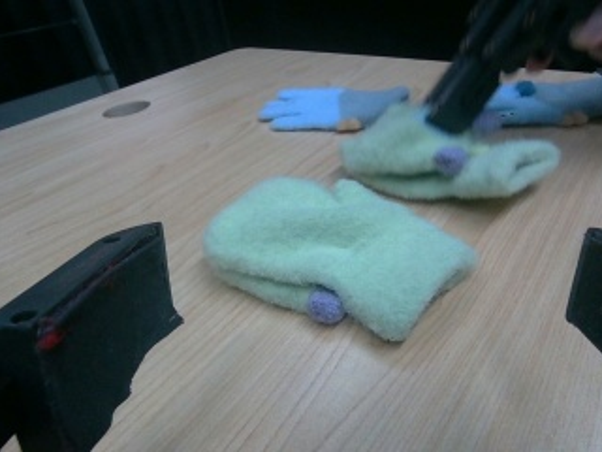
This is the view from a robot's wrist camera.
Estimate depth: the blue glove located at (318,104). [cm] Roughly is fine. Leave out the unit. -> 35
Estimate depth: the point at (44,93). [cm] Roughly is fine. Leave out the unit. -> 149
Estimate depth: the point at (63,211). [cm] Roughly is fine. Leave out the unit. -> 28
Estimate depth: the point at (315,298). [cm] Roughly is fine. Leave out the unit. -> 16
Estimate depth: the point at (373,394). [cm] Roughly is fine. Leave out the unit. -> 14
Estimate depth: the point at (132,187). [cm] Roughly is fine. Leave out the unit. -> 29
